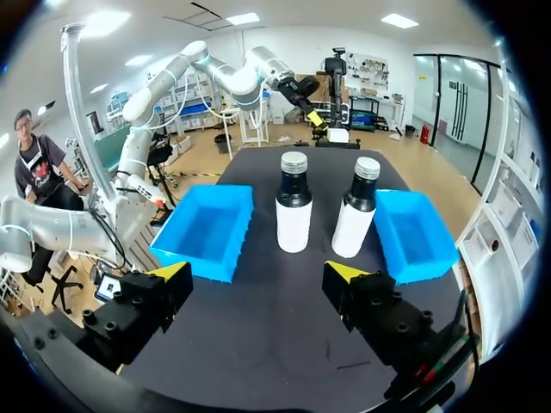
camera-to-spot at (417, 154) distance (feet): 7.7
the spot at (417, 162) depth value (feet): 7.0
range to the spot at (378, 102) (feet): 10.3
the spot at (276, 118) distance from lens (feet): 12.8
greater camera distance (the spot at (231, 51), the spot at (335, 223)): spot at (231, 51)
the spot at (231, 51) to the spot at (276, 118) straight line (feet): 6.9
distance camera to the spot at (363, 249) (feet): 1.1
